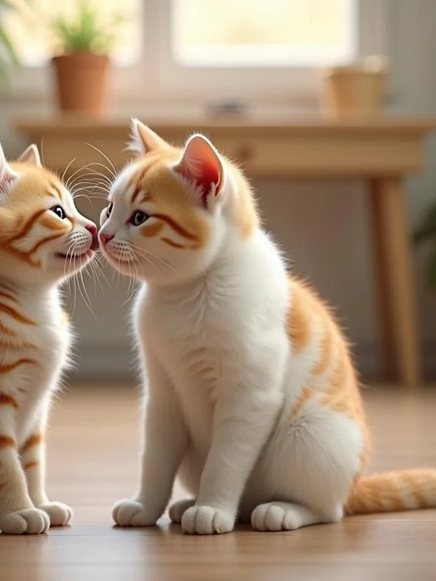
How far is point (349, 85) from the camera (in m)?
3.662
